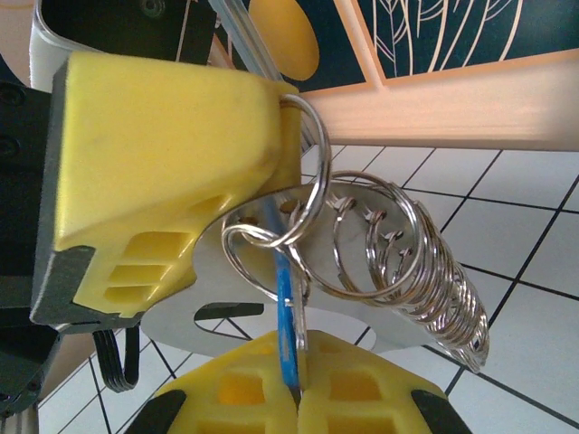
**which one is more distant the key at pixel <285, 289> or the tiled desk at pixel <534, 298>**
The tiled desk.

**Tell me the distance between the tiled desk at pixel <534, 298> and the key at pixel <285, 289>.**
33.0 centimetres.

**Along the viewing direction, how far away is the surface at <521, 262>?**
34.8 centimetres.

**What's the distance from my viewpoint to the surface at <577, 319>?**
28.8 centimetres.

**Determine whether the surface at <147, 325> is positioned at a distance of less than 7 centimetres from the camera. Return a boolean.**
False

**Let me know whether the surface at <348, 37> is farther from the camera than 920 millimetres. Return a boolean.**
False

